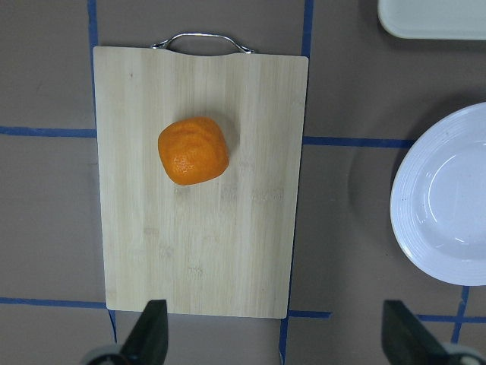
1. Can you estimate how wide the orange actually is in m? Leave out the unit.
0.069
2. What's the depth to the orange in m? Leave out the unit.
0.351
